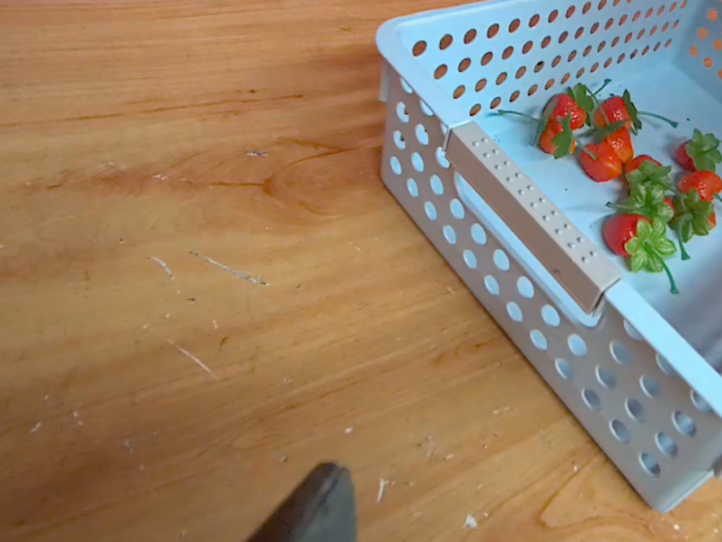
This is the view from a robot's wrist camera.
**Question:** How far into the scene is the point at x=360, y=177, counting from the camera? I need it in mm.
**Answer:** Estimated at 317 millimeters.

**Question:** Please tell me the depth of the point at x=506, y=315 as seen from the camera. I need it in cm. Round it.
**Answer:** Somewhere near 26 centimeters.

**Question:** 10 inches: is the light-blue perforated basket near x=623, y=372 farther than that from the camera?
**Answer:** no

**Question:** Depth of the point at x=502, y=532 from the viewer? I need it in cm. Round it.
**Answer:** About 22 centimeters.

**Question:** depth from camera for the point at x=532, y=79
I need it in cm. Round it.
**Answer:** Close to 33 centimeters.

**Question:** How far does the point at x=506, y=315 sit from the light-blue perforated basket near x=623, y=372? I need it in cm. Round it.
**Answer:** Close to 6 centimeters.

